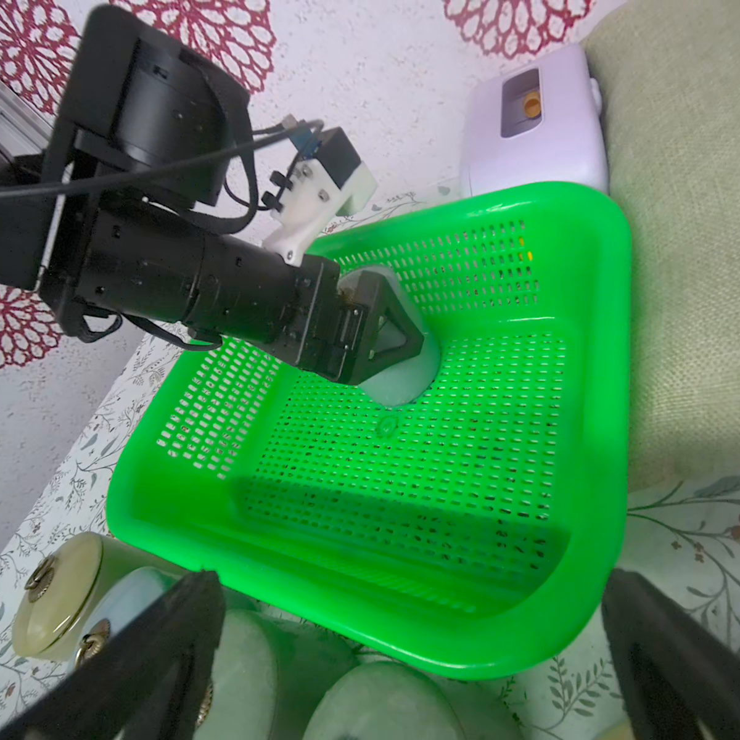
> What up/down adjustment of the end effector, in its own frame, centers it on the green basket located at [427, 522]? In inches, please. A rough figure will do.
down: 5 in
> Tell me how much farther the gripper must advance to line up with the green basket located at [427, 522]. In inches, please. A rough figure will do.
6 in
